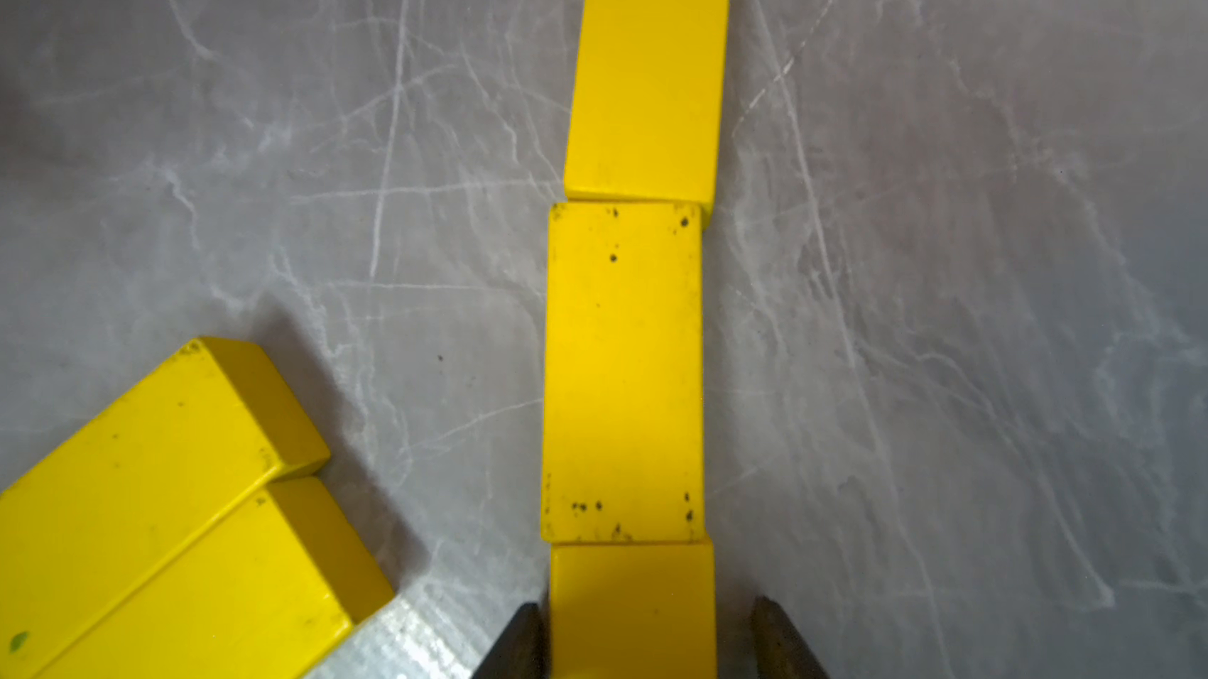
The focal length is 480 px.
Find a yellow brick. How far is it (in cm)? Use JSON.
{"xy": [654, 20], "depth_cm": 10.2}
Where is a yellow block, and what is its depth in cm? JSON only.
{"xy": [214, 638], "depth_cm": 8.7}
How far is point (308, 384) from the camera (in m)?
0.11
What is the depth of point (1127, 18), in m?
0.12
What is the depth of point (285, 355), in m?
0.11
